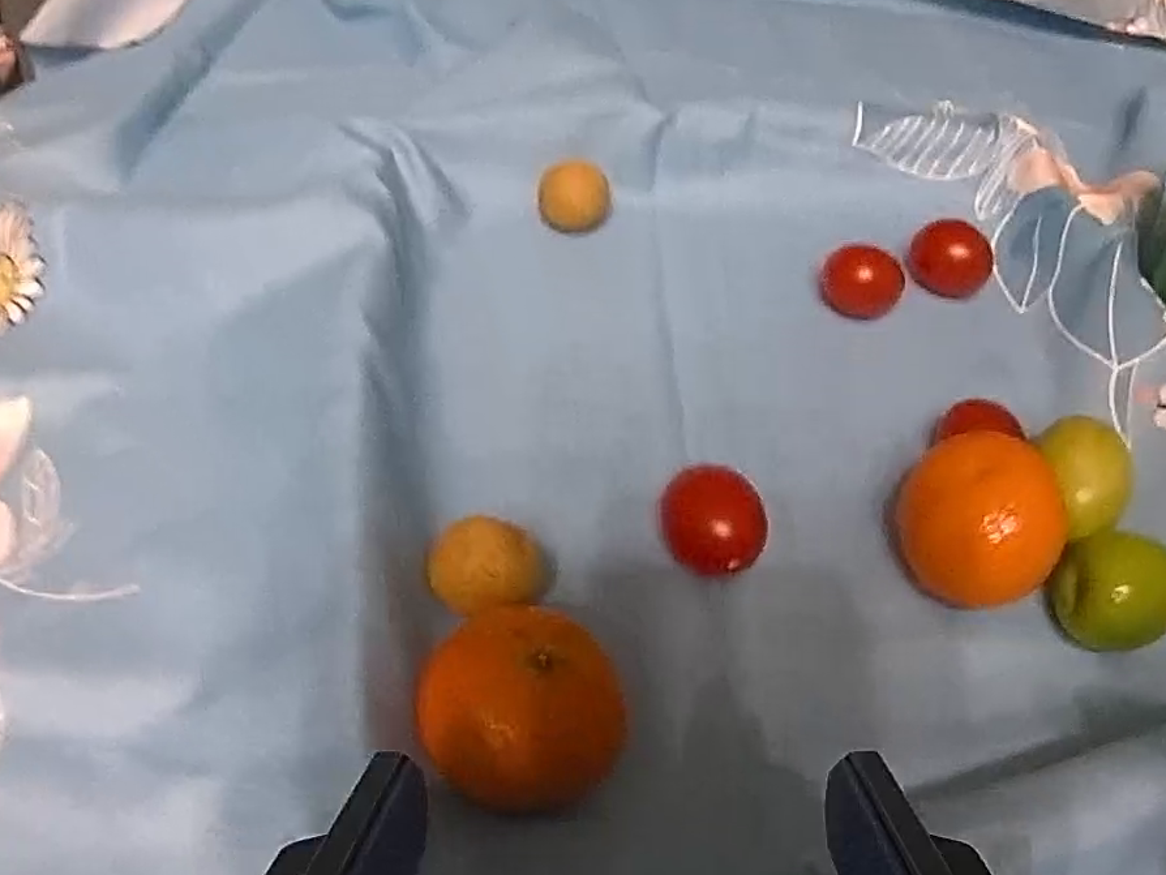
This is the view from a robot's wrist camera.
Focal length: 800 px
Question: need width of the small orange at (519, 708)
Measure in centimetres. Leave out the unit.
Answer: 4.1

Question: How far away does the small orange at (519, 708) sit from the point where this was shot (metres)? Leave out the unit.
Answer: 0.146

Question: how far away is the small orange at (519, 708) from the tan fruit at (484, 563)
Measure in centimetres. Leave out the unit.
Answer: 4.3

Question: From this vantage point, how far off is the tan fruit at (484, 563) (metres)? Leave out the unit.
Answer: 0.178

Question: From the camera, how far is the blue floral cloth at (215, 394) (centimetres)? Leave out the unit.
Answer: 21.9

